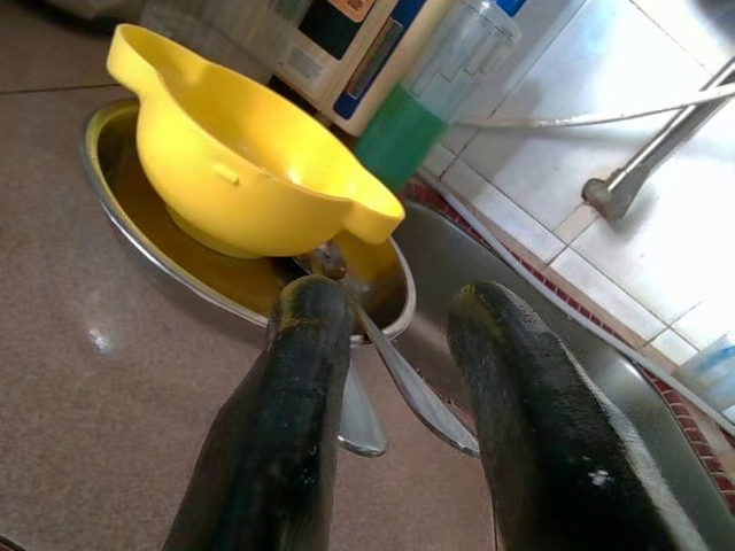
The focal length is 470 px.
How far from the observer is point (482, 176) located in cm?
58.8

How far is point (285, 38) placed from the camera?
13.25 inches

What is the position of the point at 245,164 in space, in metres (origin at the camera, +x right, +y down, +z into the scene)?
(-0.044, -0.039, 0.163)

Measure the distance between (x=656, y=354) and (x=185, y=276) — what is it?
2.205 ft

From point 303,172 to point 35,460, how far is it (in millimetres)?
183

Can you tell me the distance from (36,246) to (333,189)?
136 mm

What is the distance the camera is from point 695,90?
511mm

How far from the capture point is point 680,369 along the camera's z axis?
585mm

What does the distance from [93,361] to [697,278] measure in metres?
0.698

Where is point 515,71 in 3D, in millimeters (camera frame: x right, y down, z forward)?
(169, -238, 532)

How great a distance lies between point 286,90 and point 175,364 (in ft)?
1.067

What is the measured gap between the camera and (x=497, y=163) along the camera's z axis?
1.900 ft

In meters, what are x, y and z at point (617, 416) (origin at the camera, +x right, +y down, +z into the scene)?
(0.033, 0.019, 0.061)

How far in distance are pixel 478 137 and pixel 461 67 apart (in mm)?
210

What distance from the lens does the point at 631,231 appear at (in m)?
0.590

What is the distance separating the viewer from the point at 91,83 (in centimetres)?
24.9

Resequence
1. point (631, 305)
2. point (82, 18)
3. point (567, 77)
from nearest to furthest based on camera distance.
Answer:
point (82, 18), point (567, 77), point (631, 305)

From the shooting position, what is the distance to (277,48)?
337mm

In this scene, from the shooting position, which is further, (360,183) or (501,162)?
(501,162)

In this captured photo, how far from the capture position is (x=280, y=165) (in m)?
0.258

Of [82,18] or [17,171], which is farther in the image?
[82,18]

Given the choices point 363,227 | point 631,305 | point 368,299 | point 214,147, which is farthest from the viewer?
point 631,305

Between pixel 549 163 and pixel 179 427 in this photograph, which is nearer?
pixel 179 427
